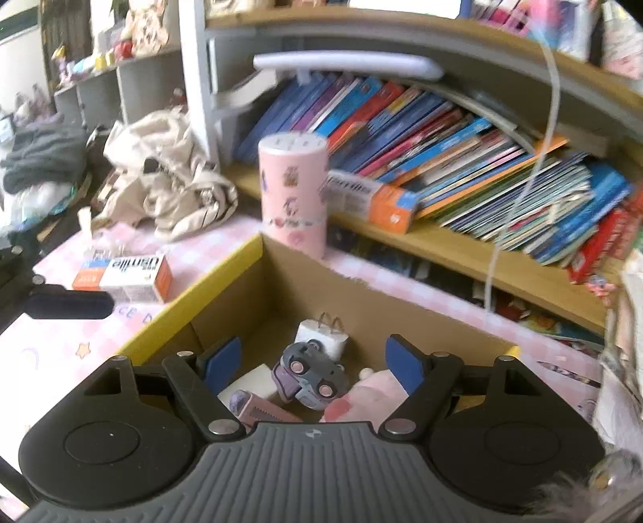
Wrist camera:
Estimate depth: the small orange-white usmile box @ (125,276). -> It's roughly 33.5 centimeters from the lens.
Estimate depth: the pink cylinder @ (293,201). -> It's roughly 33.7 centimeters from the lens.
Estimate depth: pixel (202,229). -> It's roughly 47.3 centimeters from the lens.
Estimate depth: the white block @ (251,382). -> It's roughly 24.0 centimeters from the lens.
Estimate depth: the beige cloth bag @ (168,178). -> It's roughly 44.7 centimeters from the lens.
Estimate depth: the white charger plug @ (322,339). -> It's roughly 26.0 centimeters from the lens.
distance from camera to the pink plush @ (362,398)? -> The pink plush @ (362,398) sits about 19.5 centimeters away.
Which object, pixel (273,161) or the cardboard box @ (224,289), has more distance to the camera? -> Pixel (273,161) is the more distant one.
